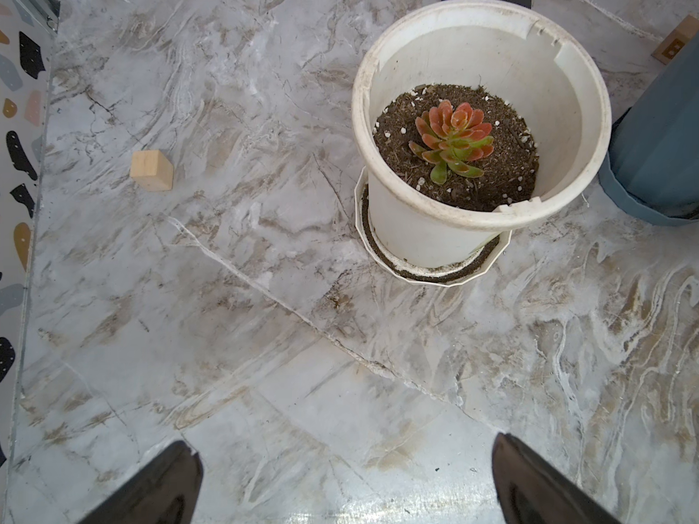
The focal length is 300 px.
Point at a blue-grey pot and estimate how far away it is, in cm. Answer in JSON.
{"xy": [687, 140], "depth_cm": 25.0}
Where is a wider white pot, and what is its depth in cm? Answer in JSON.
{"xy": [360, 140], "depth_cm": 19.7}
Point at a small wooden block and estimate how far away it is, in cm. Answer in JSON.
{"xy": [151, 170], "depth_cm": 32.4}
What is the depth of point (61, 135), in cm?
37.1
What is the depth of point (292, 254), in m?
0.33
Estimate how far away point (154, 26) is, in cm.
40.5
